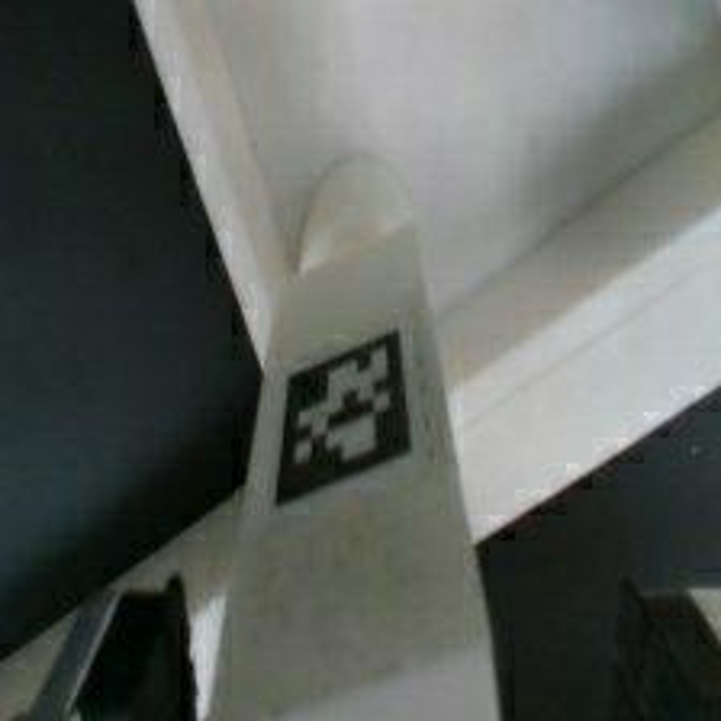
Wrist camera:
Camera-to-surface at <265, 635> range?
60mm
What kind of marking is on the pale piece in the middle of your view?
It has a square black-and-white marker with a blocky, pixel-like pattern.
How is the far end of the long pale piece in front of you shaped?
Its far end is rounded, like a smooth dome.
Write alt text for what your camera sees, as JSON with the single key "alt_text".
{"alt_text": "Blurry close-up of a long pale piece with a black-and-white tag, in front of a white structure with dark areas on either side."}
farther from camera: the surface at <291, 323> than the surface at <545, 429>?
No
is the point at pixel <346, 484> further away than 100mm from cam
No
